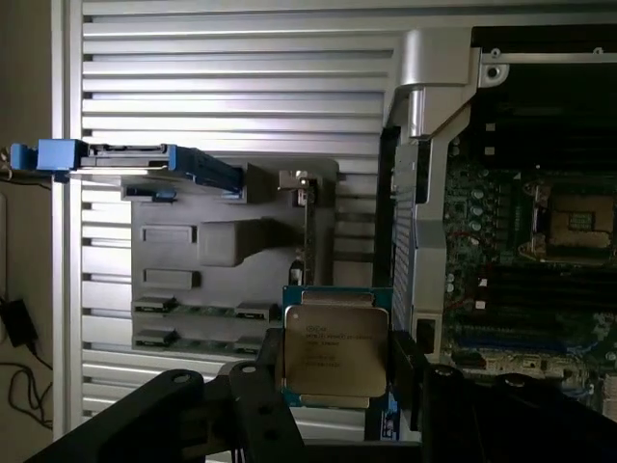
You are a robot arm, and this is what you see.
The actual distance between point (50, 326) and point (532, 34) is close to 165.1 cm.
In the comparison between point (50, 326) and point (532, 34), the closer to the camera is point (532, 34).
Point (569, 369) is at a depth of 34.6 cm.
